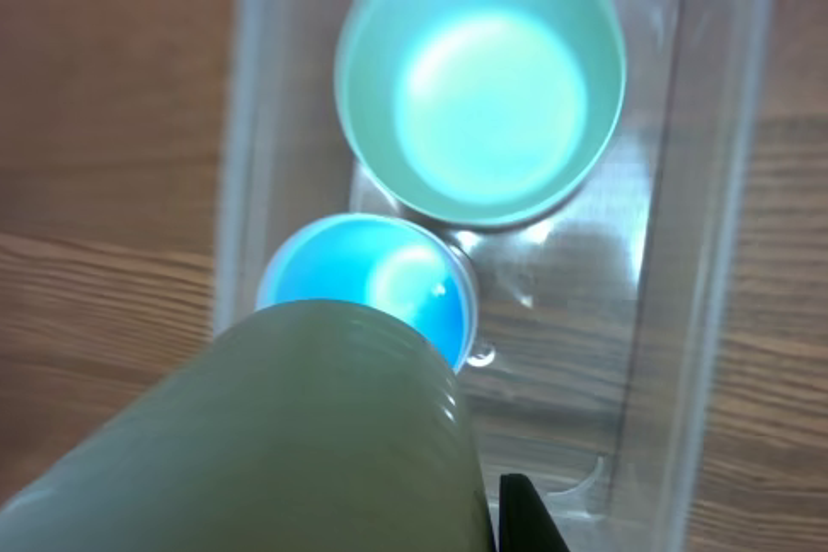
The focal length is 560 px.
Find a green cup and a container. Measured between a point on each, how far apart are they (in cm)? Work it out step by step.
Green cup: at (479, 82), depth ≈ 27.4 cm
Container: at (585, 377), depth ≈ 29.3 cm
Difference in the image plane ≈ 15.9 cm
Depth difference = 29.3 − 27.4 = 1.9 cm
Distance = √(difference in the image plane² + depth difference²) = √(15.9² + 1.9²) = 16.0 cm
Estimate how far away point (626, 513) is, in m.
0.29
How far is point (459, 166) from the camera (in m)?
0.28
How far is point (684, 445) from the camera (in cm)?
28.7
